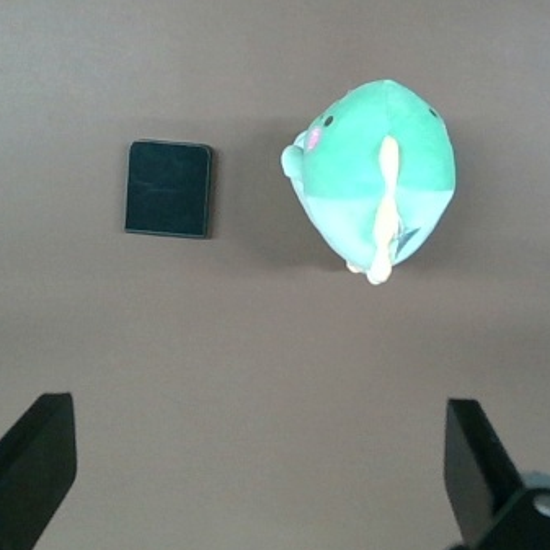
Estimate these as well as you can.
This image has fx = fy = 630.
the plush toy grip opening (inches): 4
